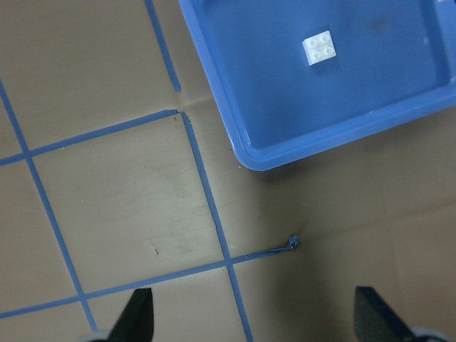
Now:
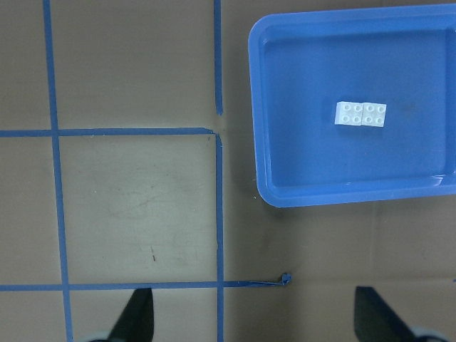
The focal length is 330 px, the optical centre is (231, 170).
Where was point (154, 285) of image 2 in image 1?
[164, 277]
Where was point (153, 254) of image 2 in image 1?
[154, 247]
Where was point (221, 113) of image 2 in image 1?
[179, 90]
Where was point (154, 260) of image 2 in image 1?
[157, 253]
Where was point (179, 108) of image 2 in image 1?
[137, 96]
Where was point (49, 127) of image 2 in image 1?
[20, 151]
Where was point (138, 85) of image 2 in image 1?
[90, 85]
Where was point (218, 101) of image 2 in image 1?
[173, 77]
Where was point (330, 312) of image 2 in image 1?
[351, 264]
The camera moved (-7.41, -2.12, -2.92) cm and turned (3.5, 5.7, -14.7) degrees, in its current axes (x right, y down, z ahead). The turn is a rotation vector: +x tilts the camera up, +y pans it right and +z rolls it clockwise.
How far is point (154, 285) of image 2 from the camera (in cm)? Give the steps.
Same point in image 1: (164, 277)
Lens distortion: small
Corrected for the turn = (164, 277) rotated by (-3.5, -5.7, 14.7) degrees = (98, 277)
Parallax in x = 98 - 154 = -56 px
Pixels from centre = 98 - 231 = -133 px
Depth = (focal length × move right - pixels from centre × move ahead) / parallax = (330 × (-7.41) - (-133) × (-2.92)) / (-56) = (-2445.3 - 388.36) / (-56) = -2833.66 / (-56) = 50.6 cm
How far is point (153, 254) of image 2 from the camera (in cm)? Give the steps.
Same point in image 1: (154, 247)
Lens distortion: small
Corrected for the turn = (154, 247) rotated by (-3.5, -5.7, 14.7) degrees = (97, 244)
Parallax in x = 97 - 153 = -56 px
Pixels from centre = 97 - 231 = -134 px
Depth = (focal length × move right - pixels from centre × move ahead) / parallax = (330 × (-7.41) - (-134) × (-2.92)) / (-56) = (-2445.3 - 391.28) / (-56) = -2836.58 / (-56) = 50.7 cm
